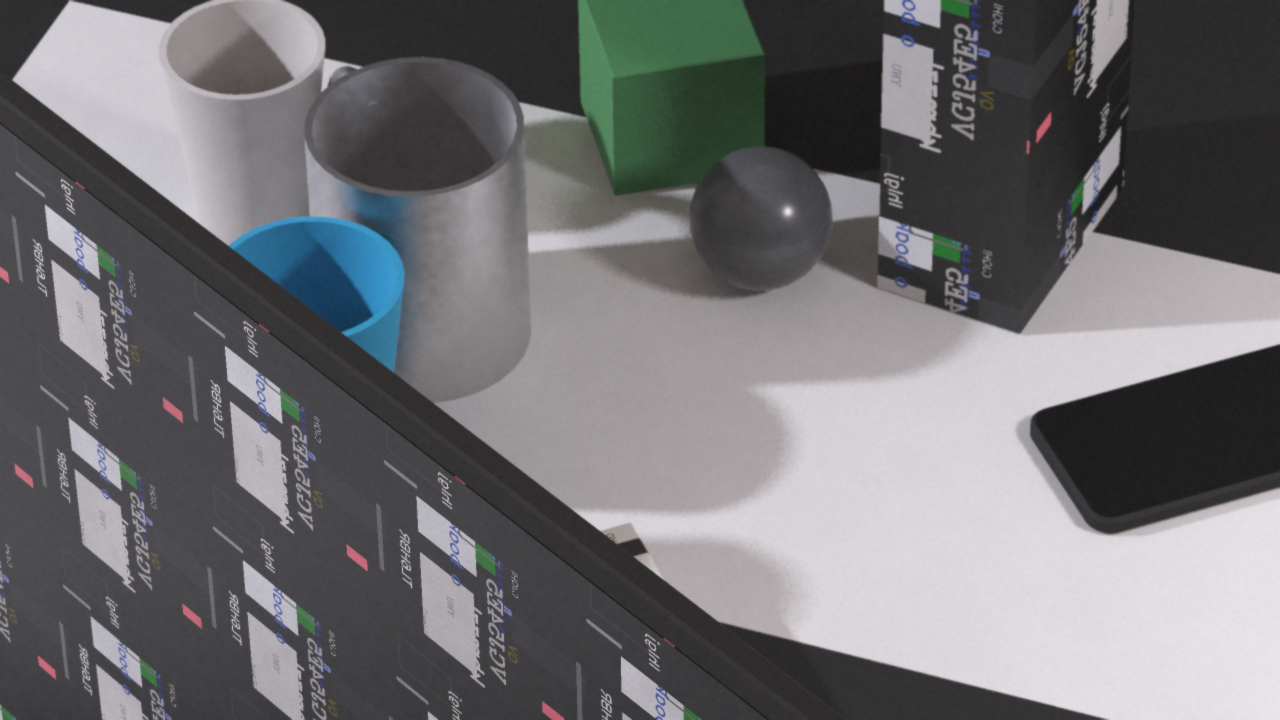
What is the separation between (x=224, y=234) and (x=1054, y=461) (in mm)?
352

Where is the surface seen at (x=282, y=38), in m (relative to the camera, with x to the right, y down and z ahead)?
(-0.142, -0.128, 2.132)

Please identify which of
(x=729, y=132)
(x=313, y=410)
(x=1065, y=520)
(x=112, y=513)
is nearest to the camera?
(x=313, y=410)

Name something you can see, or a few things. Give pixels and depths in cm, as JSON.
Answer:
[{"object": "mug", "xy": [444, 228], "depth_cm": 201.6}, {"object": "cup", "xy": [244, 108], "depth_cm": 208.4}]

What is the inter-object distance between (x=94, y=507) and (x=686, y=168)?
0.68m

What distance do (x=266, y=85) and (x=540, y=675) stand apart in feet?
2.70

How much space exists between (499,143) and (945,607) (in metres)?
0.26

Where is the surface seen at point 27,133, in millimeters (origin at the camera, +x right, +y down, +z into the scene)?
(-165, -61, 1440)

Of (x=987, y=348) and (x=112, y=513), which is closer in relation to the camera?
(x=112, y=513)

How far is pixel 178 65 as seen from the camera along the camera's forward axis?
83.50 inches

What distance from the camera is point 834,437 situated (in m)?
2.06

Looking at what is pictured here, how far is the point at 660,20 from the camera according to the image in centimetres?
215.0

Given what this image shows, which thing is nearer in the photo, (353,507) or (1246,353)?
(353,507)

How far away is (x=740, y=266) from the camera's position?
209.1 cm

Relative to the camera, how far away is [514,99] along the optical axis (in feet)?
6.71

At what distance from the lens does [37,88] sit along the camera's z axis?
2221mm

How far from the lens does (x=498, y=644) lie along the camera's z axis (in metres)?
1.37

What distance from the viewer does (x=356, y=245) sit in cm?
201.7
